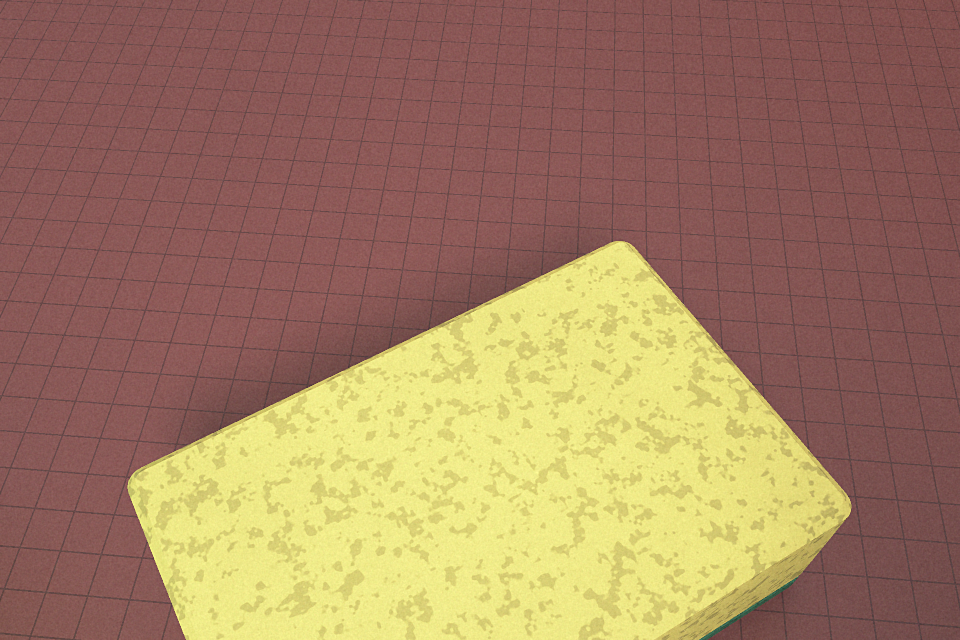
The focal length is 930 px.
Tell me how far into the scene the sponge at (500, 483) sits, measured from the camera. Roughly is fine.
0.17 m

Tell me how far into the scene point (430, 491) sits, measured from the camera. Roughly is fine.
0.17 m

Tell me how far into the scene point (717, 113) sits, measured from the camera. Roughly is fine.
0.27 m

